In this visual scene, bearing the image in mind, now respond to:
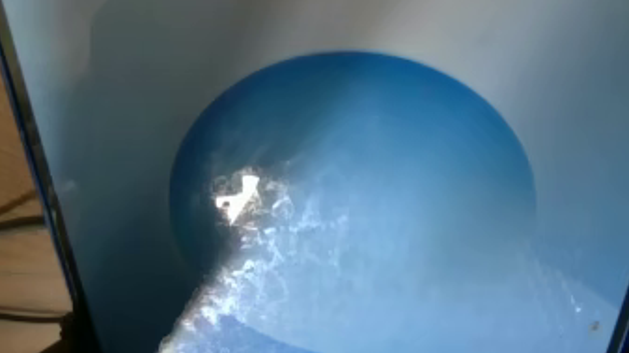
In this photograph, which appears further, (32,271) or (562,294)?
(32,271)

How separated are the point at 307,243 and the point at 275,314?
0.038 ft

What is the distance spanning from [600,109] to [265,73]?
35mm

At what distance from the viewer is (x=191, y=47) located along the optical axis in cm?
6.2

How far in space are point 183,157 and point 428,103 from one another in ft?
0.090

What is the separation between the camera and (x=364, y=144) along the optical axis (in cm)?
6.5

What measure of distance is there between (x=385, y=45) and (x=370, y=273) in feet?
0.092

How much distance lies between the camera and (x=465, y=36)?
0.194 feet

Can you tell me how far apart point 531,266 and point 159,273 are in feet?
0.148

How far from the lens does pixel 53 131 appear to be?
0.224 feet

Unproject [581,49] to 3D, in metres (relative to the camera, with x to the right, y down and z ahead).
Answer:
(0.027, -0.013, 0.059)

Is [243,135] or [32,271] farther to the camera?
[32,271]

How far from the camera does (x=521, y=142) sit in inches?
2.52

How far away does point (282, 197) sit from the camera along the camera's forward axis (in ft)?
0.227

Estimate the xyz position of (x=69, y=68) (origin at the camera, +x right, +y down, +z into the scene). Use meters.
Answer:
(-0.025, -0.011, 0.064)

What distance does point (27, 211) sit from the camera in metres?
0.222

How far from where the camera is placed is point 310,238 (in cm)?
7.2

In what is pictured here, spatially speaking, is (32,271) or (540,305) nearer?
(540,305)

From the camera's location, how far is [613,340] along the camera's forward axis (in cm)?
7.7

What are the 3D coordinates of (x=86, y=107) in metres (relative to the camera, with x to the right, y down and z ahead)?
(-0.024, -0.007, 0.066)
